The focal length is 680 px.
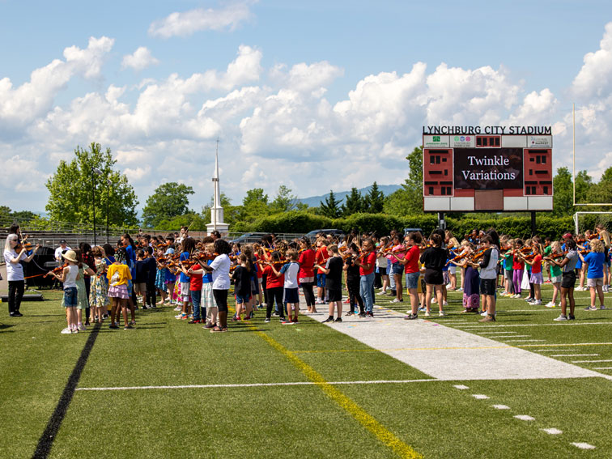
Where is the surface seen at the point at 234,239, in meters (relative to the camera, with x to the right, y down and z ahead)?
(-5.16, 0.70, 48.66)

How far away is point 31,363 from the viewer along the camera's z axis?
368 inches

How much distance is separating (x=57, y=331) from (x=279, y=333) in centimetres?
416

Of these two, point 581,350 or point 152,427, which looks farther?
point 581,350

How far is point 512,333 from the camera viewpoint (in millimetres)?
12266

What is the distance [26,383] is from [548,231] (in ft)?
177

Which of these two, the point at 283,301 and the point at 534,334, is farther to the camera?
the point at 283,301

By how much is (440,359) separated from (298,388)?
287cm

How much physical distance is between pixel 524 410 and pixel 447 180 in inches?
1432

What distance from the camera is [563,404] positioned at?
710cm

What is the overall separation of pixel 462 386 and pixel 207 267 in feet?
17.7

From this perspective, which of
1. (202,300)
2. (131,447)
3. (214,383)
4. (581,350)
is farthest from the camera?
(202,300)

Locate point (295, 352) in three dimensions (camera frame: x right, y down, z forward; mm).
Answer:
(-167, 1877, 10335)

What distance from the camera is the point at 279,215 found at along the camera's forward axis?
58.7 meters

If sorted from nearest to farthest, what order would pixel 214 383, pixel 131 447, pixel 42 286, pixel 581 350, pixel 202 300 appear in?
1. pixel 131 447
2. pixel 214 383
3. pixel 581 350
4. pixel 202 300
5. pixel 42 286

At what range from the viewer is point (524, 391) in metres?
7.71

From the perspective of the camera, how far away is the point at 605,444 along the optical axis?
18.9 feet

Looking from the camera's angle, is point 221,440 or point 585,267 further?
point 585,267

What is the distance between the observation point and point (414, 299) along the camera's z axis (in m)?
14.5

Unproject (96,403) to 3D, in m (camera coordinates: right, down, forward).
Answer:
(-2.21, 1.84, 7.11)

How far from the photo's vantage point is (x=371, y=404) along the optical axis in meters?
7.09

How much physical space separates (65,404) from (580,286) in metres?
18.8

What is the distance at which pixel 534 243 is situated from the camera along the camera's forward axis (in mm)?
17640
